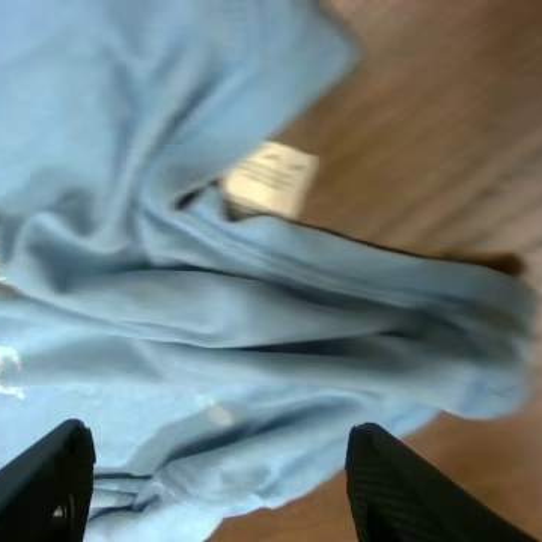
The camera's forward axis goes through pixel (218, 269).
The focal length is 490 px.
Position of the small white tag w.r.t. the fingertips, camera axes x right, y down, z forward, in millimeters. (17, -64, 66)
